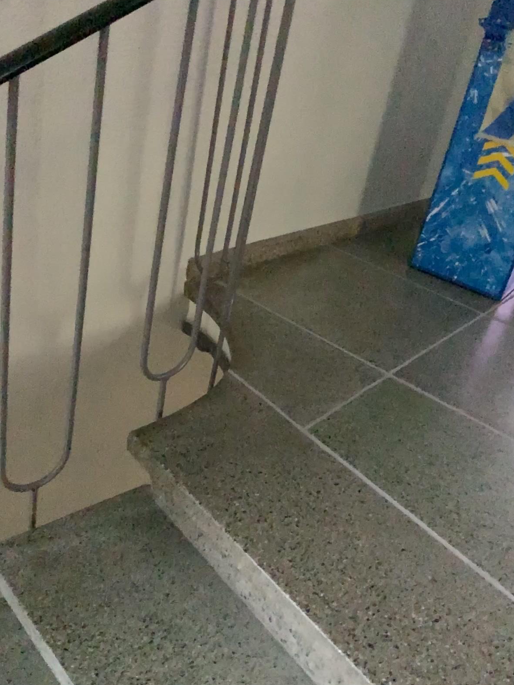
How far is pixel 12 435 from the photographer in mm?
1887

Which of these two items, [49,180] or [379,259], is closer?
[49,180]

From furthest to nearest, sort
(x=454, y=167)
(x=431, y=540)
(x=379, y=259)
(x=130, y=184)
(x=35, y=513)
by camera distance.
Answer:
(x=379, y=259)
(x=454, y=167)
(x=35, y=513)
(x=130, y=184)
(x=431, y=540)

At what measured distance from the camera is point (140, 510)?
59.1 inches

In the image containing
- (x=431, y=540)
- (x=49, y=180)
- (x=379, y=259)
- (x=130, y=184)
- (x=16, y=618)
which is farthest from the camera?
(x=379, y=259)

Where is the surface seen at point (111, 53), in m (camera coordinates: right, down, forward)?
(-0.34, -0.68, 1.63)

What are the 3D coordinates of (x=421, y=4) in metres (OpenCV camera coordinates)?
(0.62, -1.26, 2.60)

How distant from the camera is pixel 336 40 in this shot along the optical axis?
2.25 meters

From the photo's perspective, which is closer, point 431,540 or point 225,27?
point 431,540

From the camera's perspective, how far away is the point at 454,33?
111 inches

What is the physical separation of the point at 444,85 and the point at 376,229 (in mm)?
671

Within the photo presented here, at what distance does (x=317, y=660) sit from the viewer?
1.16m

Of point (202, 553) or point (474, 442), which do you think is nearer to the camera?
point (202, 553)

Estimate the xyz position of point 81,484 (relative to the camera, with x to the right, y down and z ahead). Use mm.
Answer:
(-550, 446, 2172)

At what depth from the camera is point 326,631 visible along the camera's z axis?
3.64 feet

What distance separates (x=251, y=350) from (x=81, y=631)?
87 centimetres

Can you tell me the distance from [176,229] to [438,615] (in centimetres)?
130

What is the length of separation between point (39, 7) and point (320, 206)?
1.38 m

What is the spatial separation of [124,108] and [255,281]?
2.43ft

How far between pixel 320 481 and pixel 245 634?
34 cm

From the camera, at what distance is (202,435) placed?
59.1 inches

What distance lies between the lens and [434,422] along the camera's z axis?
173 cm

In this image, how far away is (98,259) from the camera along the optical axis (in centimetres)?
188
